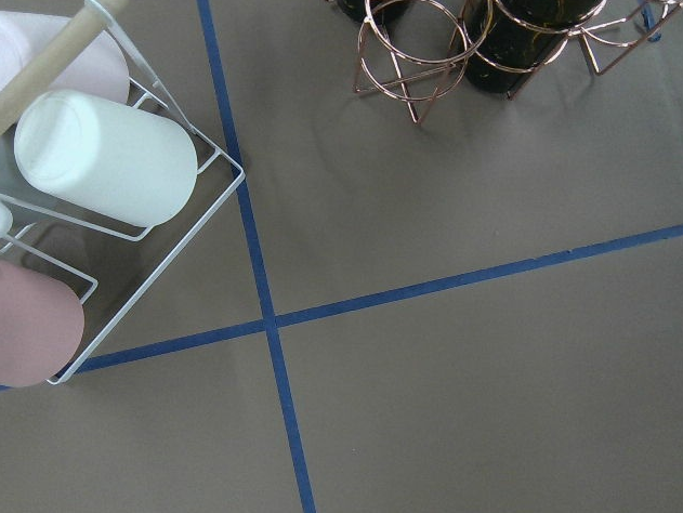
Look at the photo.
| the spot at [304, 179] camera range | 43 centimetres. |
| camera depth of the spot at [155, 233] | 42 centimetres. |
| range to the spot at [668, 219] | 45 centimetres. |
| deeper object, the spot at [631, 22] vs the spot at [240, 494] | The spot at [631, 22]. |
| the spot at [425, 484] range from camera | 41 centimetres. |
| the spot at [296, 379] z distance from camera | 41 centimetres. |
